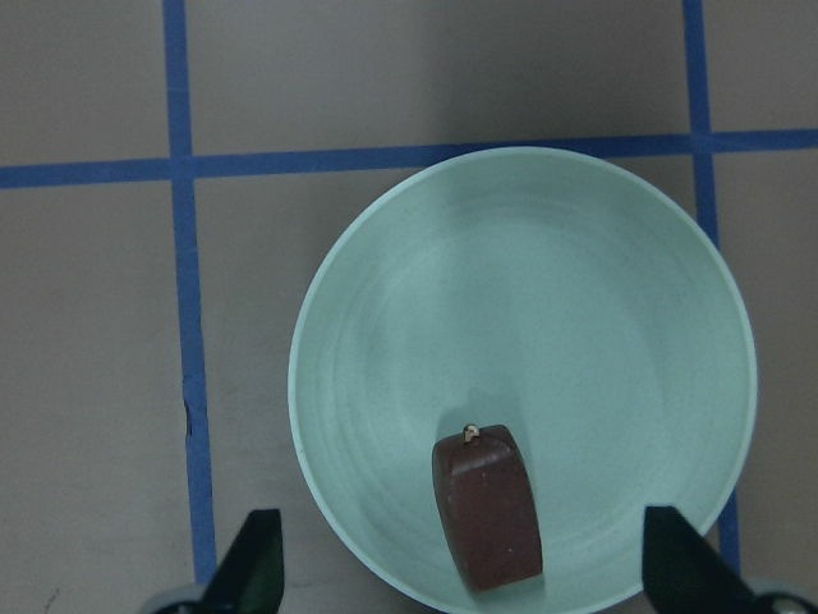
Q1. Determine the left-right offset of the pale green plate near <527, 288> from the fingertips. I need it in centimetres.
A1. 4.0 cm to the right

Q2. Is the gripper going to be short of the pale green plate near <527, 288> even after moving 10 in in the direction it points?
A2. no

